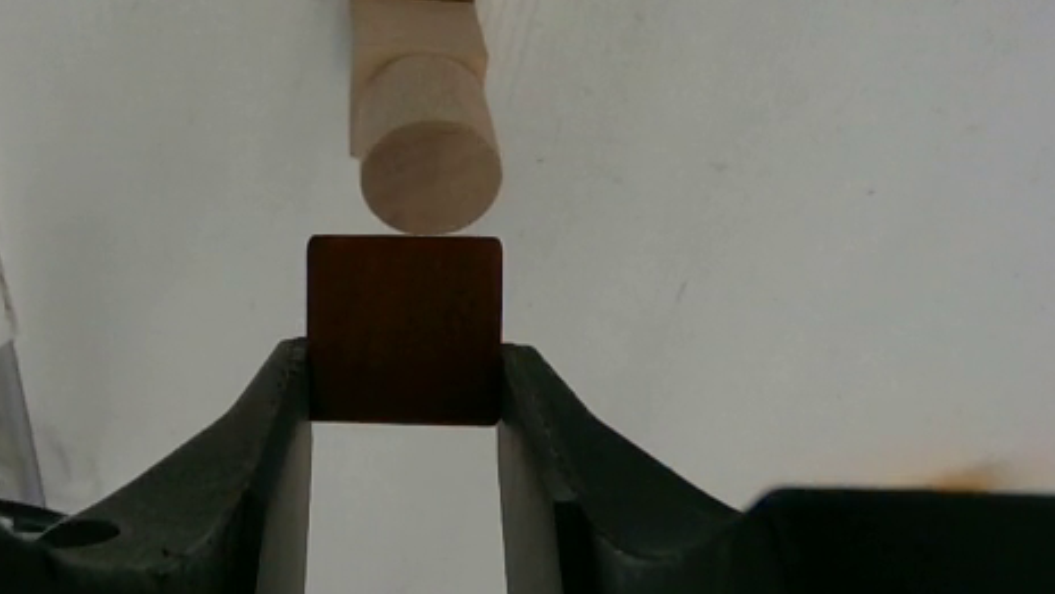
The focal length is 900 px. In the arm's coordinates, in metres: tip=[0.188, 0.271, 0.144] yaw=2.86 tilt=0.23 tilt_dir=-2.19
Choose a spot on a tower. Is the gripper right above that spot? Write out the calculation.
Tower: pixel (410, 12)
Going straight down, the gripper lands at: (414, 338)
Offset right in the image ~ 0.005 m
Offset up in the image ~ 0.016 m
Image right, in the arm's axes = (cos(yaw), sin(yaw)) = (cos(2.86), sin(2.86)) = (-0.961, 0.278)
Image up, in the arm's axes = (-sin(yaw), cos(yaw)) = (-0.278, -0.961)
Move = offset right * image right + offset up * image up = 0.005 * (-0.961, 0.278) + 0.016 * (-0.278, -0.961) = (-0.009, -0.014) m
New position = tip + move = (0.188, 0.271) + (-0.009, -0.014) = (0.179, 0.257) m
Distance to move = sqrt((-0.009)**2 + (-0.014)**2) = 0.017 m
Lined up (within 0.02 m)? 0.017 < 0.02, so yes
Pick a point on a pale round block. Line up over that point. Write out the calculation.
Pale round block: pixel (430, 144)
Going straight down, the gripper lands at: (414, 338)
Offset right in the image ~ 0.007 m
Offset up in the image ~ 0.009 m
Image right, in the arm's axes = (cos(yaw), sin(yaw)) = (cos(2.86), sin(2.86)) = (-0.961, 0.278)
Image up, in the arm's axes = (-sin(yaw), cos(yaw)) = (-0.278, -0.961)
Move = offset right * image right + offset up * image up = 0.007 * (-0.961, 0.278) + 0.009 * (-0.278, -0.961) = (-0.009, -0.007) m
New position = tip + move = (0.188, 0.271) + (-0.009, -0.007) = (0.179, 0.264) m
Distance to move = sqrt((-0.009)**2 + (-0.007)**2) = 0.011 m
Lined up before moving (within 0.02 m)? 0.011 < 0.02, so yes
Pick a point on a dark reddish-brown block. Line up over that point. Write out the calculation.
Dark reddish-brown block: pixel (405, 331)
Going straight down, the gripper lands at: (414, 338)
Offset right in the image ~ -0.002 m
Offset up in the image ~ 0.012 m
Image right, in the arm's axes = (cos(yaw), sin(yaw)) = (cos(2.86), sin(2.86)) = (-0.961, 0.278)
Image up, in the arm's axes = (-sin(yaw), cos(yaw)) = (-0.278, -0.961)
Move = offset right * image right + offset up * image up = -0.002 * (-0.961, 0.278) + 0.012 * (-0.278, -0.961) = (-0.001, -0.012) m
New position = tip + move = (0.188, 0.271) + (-0.001, -0.012) = (0.187, 0.259) m
Distance to move = sqrt((-0.001)**2 + (-0.012)**2) = 0.012 m
Lined up before moving (within 0.02 m)? 0.012 < 0.02, so yes
